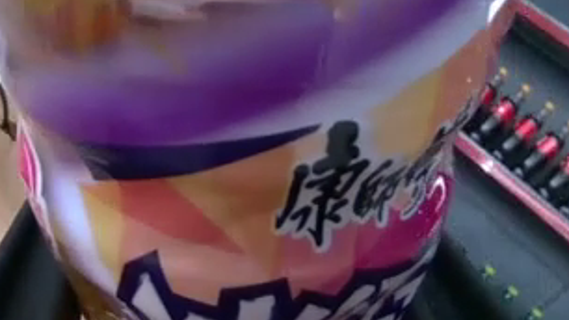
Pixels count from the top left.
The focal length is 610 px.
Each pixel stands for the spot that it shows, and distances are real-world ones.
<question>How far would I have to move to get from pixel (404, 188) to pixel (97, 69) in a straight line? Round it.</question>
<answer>4 cm.</answer>
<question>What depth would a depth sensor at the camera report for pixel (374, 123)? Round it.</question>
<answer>7 cm.</answer>
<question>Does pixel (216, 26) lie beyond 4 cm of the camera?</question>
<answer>Yes.</answer>
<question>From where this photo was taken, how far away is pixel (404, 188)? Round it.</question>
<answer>8 cm.</answer>
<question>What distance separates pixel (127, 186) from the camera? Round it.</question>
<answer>7 cm.</answer>
